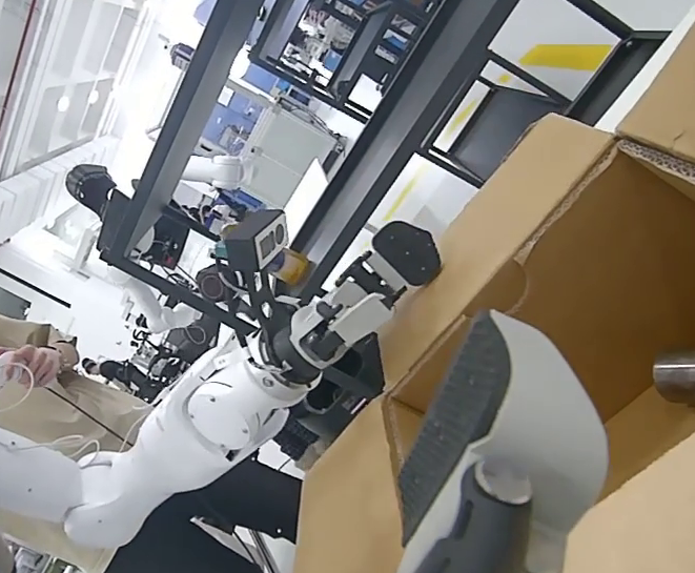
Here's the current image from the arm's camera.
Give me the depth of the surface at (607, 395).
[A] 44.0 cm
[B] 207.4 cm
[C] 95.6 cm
A
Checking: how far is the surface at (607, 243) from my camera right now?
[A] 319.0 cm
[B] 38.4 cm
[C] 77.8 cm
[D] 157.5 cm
B
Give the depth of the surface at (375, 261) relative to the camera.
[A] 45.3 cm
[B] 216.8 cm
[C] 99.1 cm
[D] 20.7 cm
A
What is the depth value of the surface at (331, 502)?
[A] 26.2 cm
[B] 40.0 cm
B
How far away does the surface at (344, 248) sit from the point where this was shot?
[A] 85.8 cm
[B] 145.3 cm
A
